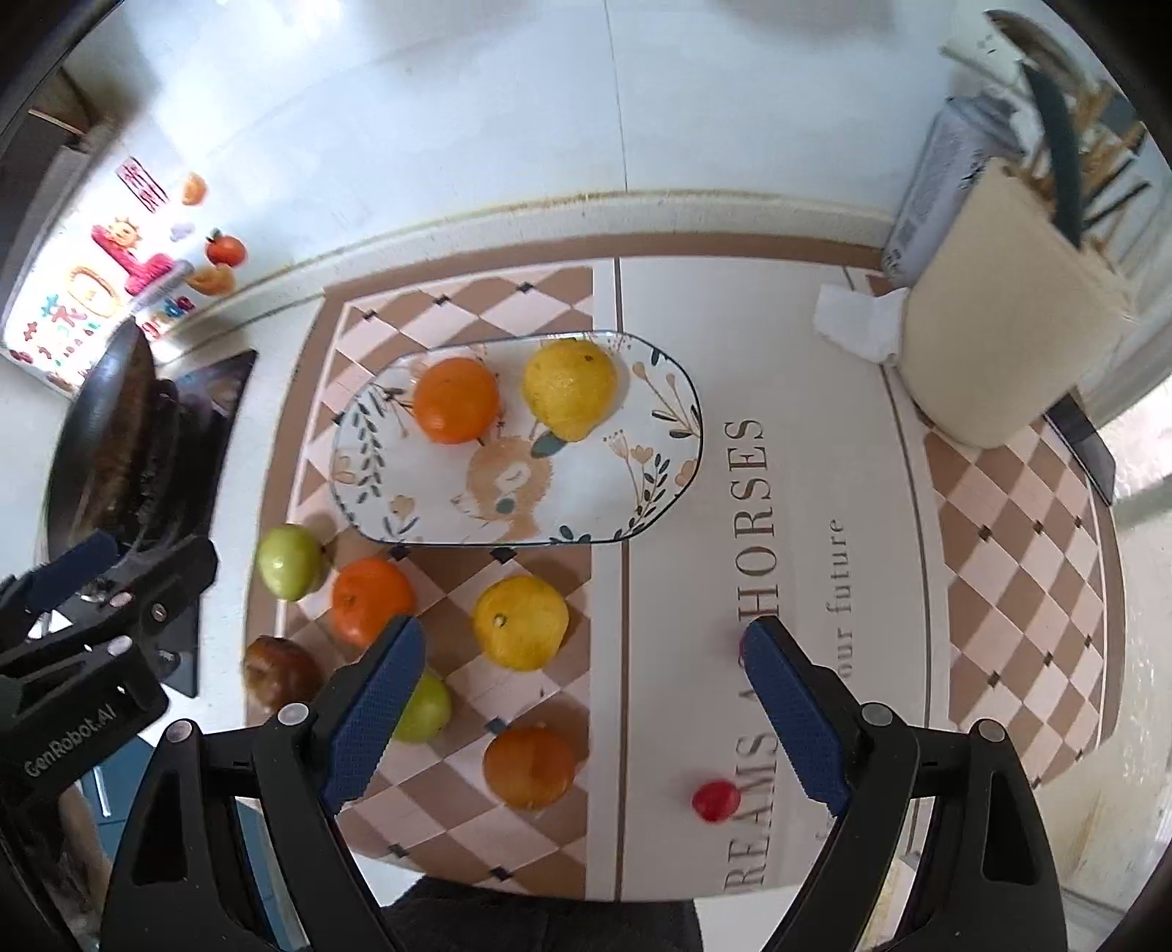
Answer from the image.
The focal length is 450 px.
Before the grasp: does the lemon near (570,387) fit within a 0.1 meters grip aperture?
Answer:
Yep.
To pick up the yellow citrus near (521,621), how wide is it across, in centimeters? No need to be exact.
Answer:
Roughly 5 centimeters.
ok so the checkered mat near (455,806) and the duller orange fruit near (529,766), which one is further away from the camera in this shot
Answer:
The checkered mat.
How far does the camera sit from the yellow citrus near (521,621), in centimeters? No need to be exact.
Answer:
Roughly 24 centimeters.
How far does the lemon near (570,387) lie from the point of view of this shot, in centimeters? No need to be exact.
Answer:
Roughly 27 centimeters.
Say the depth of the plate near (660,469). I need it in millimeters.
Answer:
Roughly 297 millimeters.
